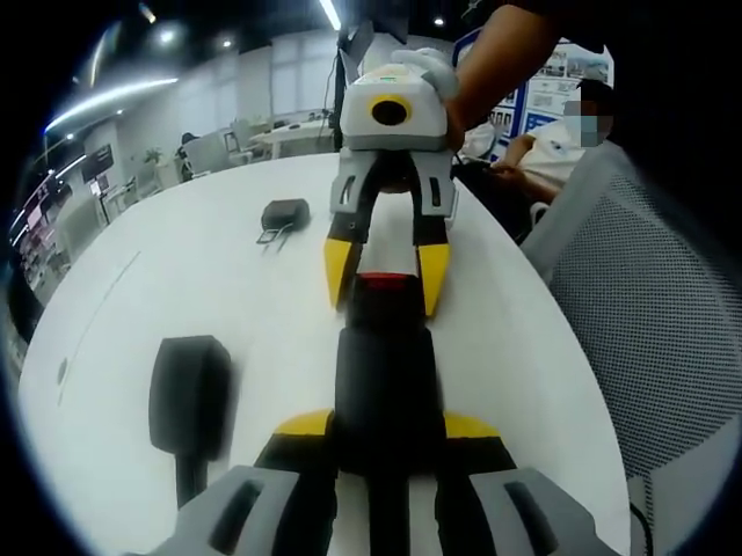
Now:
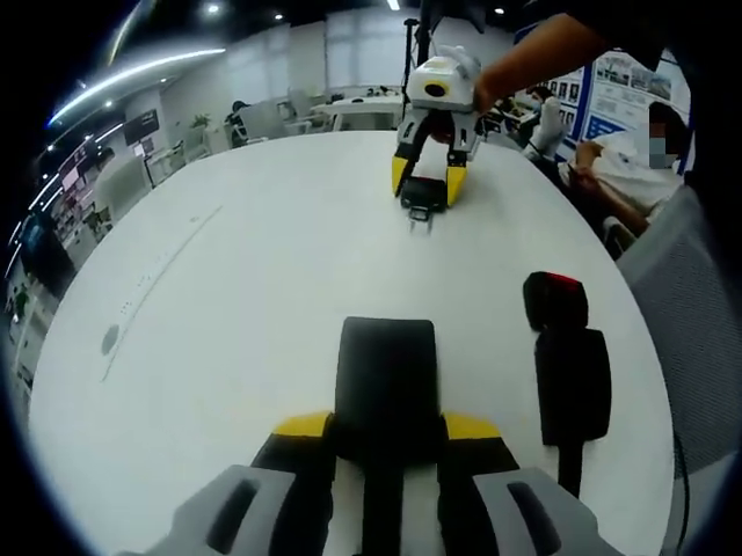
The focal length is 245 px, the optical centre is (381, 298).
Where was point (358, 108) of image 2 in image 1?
[296, 134]
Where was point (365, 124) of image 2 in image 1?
[306, 149]
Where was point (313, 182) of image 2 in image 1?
[209, 218]
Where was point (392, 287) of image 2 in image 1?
[228, 307]
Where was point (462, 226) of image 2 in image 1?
[316, 239]
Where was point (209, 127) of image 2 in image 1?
[160, 162]
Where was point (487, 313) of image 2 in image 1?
[305, 321]
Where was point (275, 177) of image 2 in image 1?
[184, 217]
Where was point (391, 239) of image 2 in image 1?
[244, 263]
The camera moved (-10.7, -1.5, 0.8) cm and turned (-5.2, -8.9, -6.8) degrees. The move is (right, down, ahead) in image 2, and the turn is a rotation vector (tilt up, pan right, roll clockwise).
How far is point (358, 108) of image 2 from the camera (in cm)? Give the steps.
Match in image 1: (296, 134)
Lens distortion: too large to triangulate
Depth by eye ~ 162.1 cm
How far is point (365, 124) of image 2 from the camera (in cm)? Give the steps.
Match in image 1: (306, 149)
Lens distortion: too large to triangulate
Depth by eye ~ 236.9 cm
